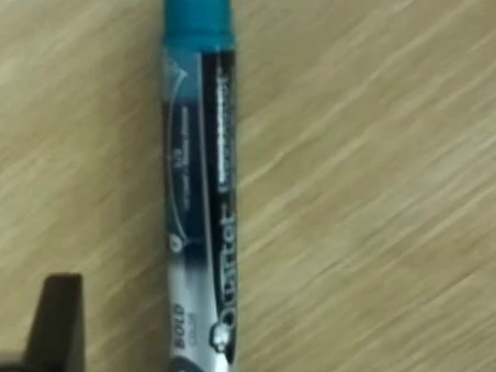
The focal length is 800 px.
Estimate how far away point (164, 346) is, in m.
0.190
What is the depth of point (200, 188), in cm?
16.1
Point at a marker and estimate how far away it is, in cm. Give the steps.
Pixel: (196, 99)
Opposite edges: (167, 236), (235, 234)
Size in the image = sqrt((235 - 167)**2 + (236 - 234)**2) = 68 px
Real size ~ 1.4 cm
Distance from the camera = focal length * real size / size in the image = 800 * 1.4 / 68 = 16.5 cm
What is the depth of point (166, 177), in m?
0.165
